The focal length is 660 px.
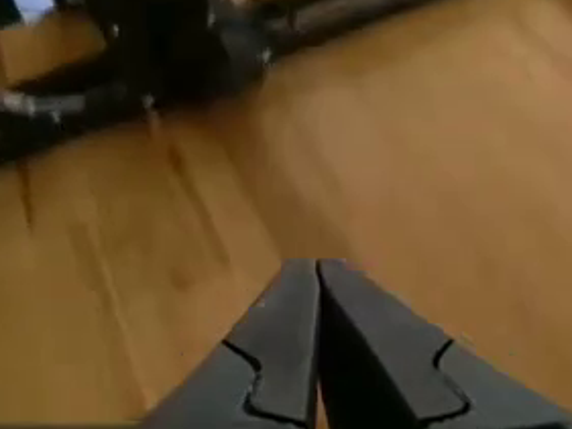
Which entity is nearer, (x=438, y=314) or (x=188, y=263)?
(x=438, y=314)

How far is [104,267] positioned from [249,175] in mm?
129

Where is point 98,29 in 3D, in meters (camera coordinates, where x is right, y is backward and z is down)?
(-0.180, -0.615, -0.178)

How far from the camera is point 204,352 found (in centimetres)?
43.2

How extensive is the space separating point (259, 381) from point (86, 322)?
0.41 m

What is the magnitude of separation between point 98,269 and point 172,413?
43.4 cm

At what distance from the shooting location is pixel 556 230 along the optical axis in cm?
46.4

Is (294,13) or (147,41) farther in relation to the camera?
(294,13)

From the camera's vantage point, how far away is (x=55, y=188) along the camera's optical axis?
20.57 inches

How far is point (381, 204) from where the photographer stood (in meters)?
0.49

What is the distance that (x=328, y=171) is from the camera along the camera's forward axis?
1.671ft

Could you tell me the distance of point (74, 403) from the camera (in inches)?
16.46

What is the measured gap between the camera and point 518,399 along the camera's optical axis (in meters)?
0.06

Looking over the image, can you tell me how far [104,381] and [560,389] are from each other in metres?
0.28

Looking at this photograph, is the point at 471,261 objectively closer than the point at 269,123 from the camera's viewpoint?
Yes

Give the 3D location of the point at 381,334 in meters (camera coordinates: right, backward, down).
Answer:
(0.011, -0.078, 0.014)

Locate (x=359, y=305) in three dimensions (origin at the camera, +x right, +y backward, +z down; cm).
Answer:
(0.9, -8.7, 1.2)

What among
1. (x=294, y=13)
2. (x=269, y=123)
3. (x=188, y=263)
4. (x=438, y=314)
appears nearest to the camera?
(x=438, y=314)

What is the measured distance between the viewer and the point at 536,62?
558 millimetres

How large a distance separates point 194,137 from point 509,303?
274 mm

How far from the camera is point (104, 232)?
1.619ft

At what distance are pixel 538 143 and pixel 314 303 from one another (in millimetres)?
467

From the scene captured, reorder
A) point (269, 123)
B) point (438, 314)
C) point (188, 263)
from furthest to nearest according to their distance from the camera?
point (269, 123) > point (188, 263) > point (438, 314)
